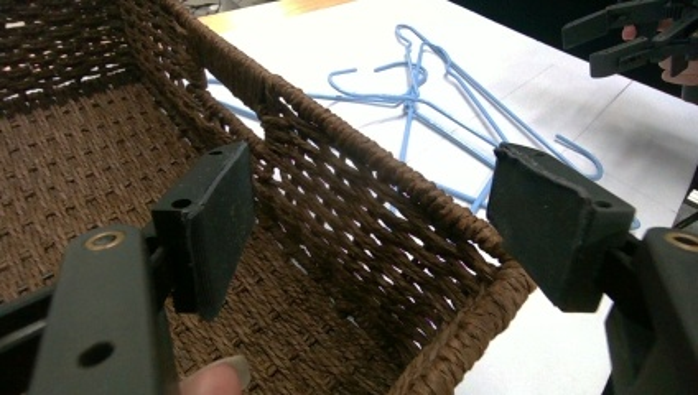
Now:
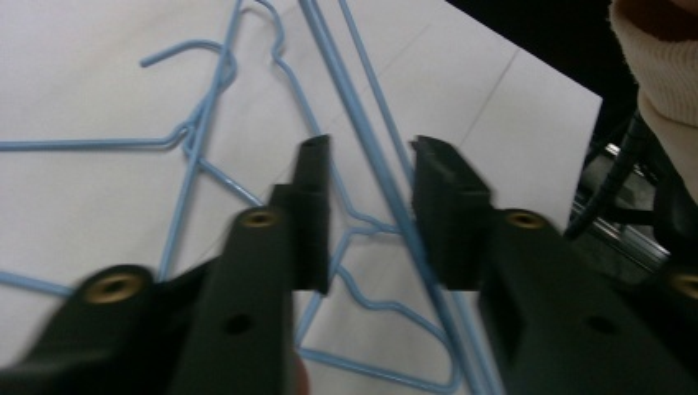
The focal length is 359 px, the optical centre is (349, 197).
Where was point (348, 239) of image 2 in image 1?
hidden
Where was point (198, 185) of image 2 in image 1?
[412, 124]
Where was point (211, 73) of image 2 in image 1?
[411, 77]
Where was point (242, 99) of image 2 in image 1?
[432, 90]
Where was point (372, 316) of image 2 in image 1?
hidden
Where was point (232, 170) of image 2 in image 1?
[431, 120]
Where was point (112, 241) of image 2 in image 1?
[371, 139]
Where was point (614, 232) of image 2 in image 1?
out of view
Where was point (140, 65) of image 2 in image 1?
[374, 71]
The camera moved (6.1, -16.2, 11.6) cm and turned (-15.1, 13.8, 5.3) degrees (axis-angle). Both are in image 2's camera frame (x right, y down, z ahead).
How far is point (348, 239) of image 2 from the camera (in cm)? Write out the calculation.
In image 1: hidden, so can't triangulate
Depth: about 22.9 cm
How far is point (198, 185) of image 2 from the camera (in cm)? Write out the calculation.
In image 1: (412, 124)
Lens distortion: small
With the camera's turn undone = (412, 124) rotated by (15.1, -13.8, -5.3) degrees = (314, 16)
Shift in y = 16 - 185 = -169 px
Pixels from centre = 16 - 197 = -181 px
Depth = (focal length * move down - pixels from centre * move ahead) / shift = (359 * (-16.2) - (-181) * 11.6) / (-169) = (-5815.8 - (-2099.6)) / (-169) = -3716.2 / (-169) = 22.0 cm
